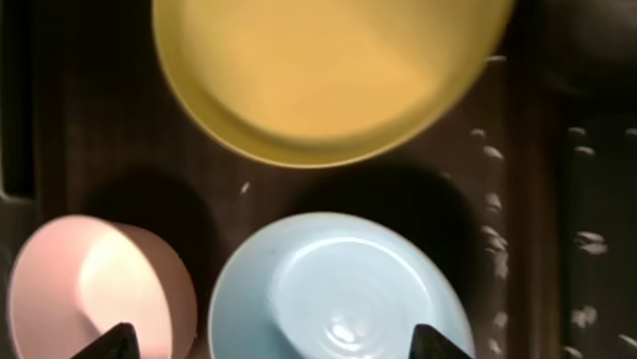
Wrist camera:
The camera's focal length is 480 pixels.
Operator: between the surface at 522,273 and the surface at 90,21 which is further from camera
[A] the surface at 522,273
[B] the surface at 90,21
Robot: [B]
Operator: Length of the straight line joining the surface at 325,50 and the surface at 460,73?
[A] 3 in
[B] 6 in
Robot: [A]
Operator: Compute the depth of the surface at 325,50 in camera coordinates.
[A] 81 in
[B] 20 in
[C] 40 in
[D] 10 in
Robot: [D]
Operator: How far is the surface at 522,273 from the surface at 116,25?
[A] 2 in
[B] 3 in
[C] 6 in
[D] 11 in
Robot: [D]
Operator: What is the distance between the camera and the surface at 116,25?
[A] 12 in
[B] 6 in
[C] 3 in
[D] 1 in
Robot: [A]
